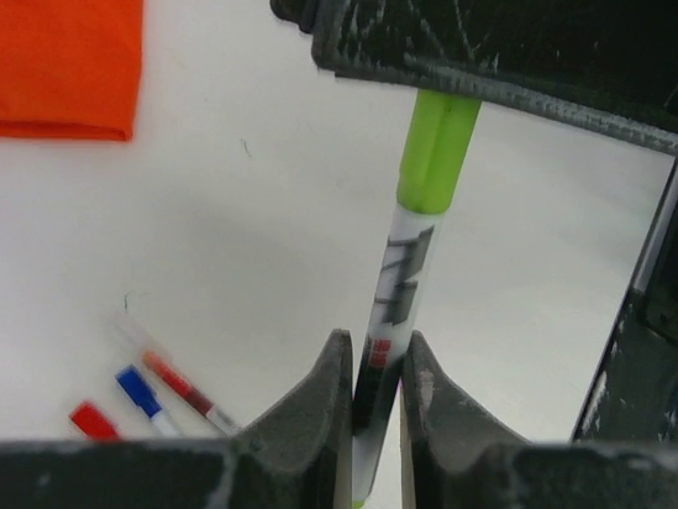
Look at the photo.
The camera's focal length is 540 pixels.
is the camera less than 20 cm away from point (71,124)
no
Could you check which is nearer to the camera, point (461,192) or point (277,346)? Answer in a sentence.
Point (277,346) is nearer the lens.
Quick check: how far is point (314,229) from point (163,408)? Tell me briefly.
15.2 cm or so.
what's the real distance point (71,124) to point (277,346)
Tell me briefly.
Around 20.1 cm, point to point.
Which of point (358,229) and point (163,408) is the camera farther from? Tell me briefly.
Point (358,229), by depth.
How far do you reckon point (461,192) is from point (474,52)? Answer in a sentence.
That's roughly 34.4 cm.
